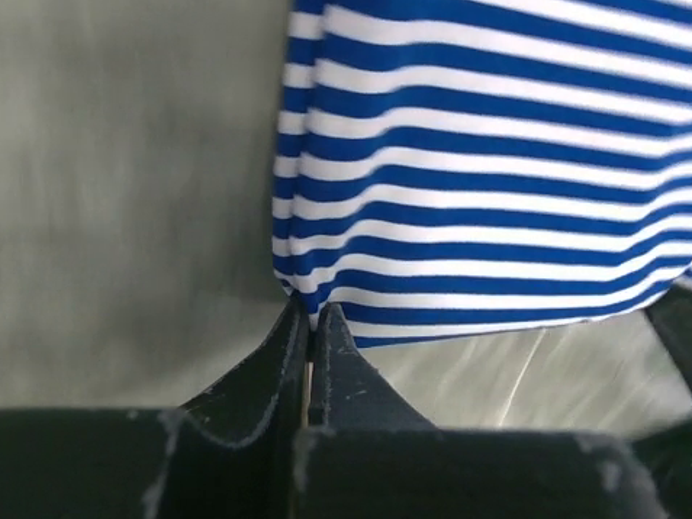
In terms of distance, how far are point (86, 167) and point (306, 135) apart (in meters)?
0.046

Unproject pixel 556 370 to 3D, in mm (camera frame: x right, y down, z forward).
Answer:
(100, 52, 270)

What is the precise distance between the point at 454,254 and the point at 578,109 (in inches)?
2.07

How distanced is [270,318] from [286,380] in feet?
0.214

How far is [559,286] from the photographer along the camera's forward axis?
19.3 cm

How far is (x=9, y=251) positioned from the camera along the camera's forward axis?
4.33 inches

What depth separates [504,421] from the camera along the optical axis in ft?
0.892

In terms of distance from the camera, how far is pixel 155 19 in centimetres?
10.0

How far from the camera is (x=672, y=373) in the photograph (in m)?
0.365

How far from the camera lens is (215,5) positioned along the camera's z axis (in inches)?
4.09

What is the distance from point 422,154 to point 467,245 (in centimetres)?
3.6

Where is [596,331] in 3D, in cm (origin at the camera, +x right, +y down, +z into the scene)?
(11.9, 3.4, 27.0)

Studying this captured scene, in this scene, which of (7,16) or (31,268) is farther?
(31,268)

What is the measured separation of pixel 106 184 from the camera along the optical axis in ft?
0.369

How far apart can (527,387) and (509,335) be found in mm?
50

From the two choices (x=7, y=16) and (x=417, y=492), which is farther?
(x=7, y=16)

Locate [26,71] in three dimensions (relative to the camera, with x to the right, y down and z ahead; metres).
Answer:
(-0.054, -0.032, 0.094)

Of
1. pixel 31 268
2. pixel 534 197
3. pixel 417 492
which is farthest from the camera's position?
pixel 534 197

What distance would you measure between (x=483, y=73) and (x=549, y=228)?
0.201 feet

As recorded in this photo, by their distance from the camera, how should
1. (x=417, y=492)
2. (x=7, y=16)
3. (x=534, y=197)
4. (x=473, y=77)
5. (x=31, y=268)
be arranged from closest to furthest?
(x=417, y=492), (x=7, y=16), (x=31, y=268), (x=473, y=77), (x=534, y=197)

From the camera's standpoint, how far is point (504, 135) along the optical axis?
150 millimetres

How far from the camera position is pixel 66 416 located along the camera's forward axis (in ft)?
0.112

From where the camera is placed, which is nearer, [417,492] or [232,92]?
[417,492]
